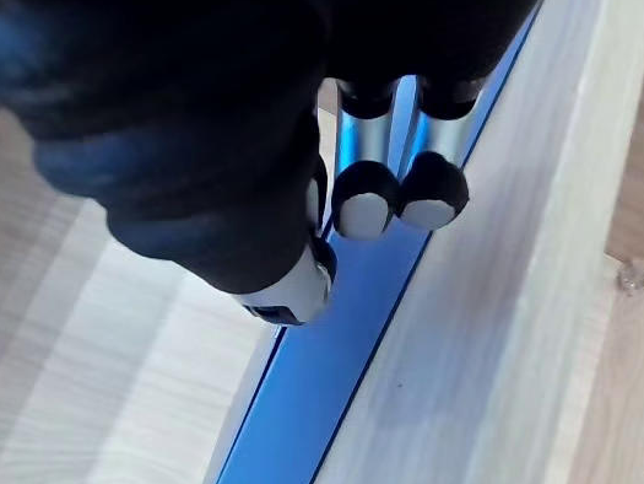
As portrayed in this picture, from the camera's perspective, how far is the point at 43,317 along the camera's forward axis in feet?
1.192

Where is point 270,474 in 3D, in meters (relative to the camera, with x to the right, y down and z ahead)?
(-0.022, 0.099, 0.148)

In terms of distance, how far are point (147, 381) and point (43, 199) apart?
226 millimetres

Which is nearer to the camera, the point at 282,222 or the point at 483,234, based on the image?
the point at 282,222

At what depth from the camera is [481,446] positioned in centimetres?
8.5

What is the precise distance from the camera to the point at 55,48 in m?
0.039

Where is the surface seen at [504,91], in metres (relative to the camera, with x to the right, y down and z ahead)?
(0.073, -0.060, 0.160)

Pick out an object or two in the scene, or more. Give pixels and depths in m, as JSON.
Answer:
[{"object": "office cabinet", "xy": [493, 335], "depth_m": 0.098}]

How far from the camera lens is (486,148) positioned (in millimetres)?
153

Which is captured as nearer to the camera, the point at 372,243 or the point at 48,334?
the point at 372,243

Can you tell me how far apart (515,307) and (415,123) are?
64 mm

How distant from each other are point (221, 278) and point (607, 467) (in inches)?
22.31

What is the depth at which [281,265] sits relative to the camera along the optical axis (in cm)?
8.1

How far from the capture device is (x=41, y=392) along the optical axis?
0.349 meters

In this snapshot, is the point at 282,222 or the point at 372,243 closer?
the point at 282,222

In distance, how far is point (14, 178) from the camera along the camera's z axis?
0.379 metres

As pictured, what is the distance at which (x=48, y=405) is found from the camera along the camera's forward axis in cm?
34.8

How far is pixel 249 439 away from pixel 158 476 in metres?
0.292
